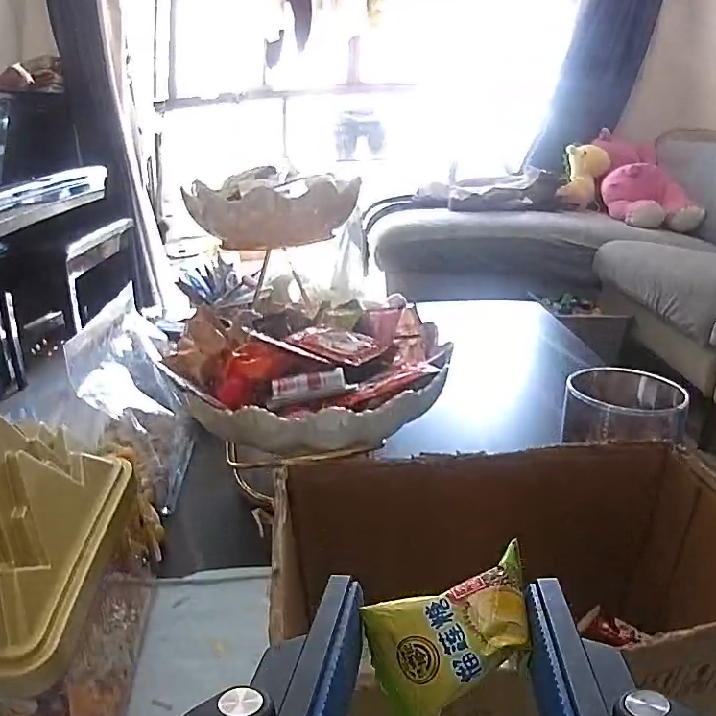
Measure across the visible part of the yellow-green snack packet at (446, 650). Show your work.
Real size ≈ 3.1 cm
Opposite edges: (378, 681), (526, 616)
Size in the image = √((526 - 378)² + (681 - 616)²) = 162 px
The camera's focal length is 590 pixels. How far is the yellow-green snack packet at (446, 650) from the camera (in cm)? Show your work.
Distance from the camera = focal length × real size / size in the image = 590 × 3.1 / 162 = 11.3 cm
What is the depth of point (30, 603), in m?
0.242
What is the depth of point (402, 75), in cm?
346.1
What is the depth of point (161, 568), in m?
0.439
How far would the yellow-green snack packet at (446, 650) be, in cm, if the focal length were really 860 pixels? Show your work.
Distance from the camera = focal length × real size / size in the image = 860 × 3.1 / 162 = 16.5 cm
